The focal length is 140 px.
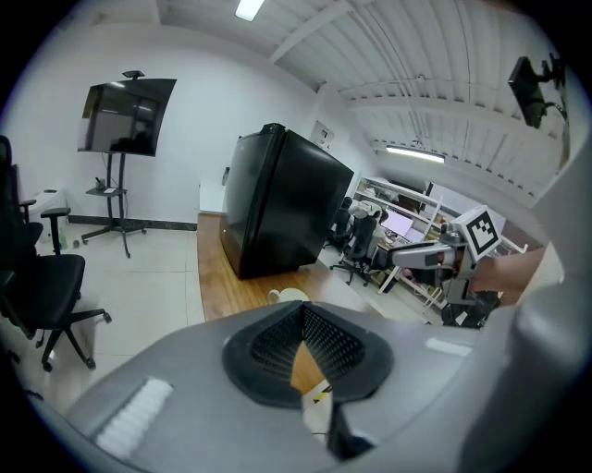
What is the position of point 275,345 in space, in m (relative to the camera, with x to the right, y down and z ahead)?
(-0.014, 0.068, 0.072)

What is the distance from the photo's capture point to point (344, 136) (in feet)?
7.529

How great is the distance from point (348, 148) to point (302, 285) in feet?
9.806

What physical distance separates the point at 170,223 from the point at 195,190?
1.930 feet

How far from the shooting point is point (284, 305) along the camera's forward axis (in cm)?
9.9

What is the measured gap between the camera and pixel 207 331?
5.8cm

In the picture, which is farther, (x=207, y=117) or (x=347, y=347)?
(x=207, y=117)

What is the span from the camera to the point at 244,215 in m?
0.390

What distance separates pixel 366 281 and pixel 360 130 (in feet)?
10.207

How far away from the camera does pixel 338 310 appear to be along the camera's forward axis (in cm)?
9.1

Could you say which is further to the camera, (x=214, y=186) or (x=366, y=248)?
(x=366, y=248)

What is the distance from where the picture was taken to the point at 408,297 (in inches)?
83.30

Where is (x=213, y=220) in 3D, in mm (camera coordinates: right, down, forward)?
(-513, -88, 773)

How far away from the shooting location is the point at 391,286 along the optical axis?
198.1cm

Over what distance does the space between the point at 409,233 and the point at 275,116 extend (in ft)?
9.414

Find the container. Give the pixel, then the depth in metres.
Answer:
(289, 297), 0.346 metres

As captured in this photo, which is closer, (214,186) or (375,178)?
(214,186)

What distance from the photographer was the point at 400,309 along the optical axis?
171.0 cm
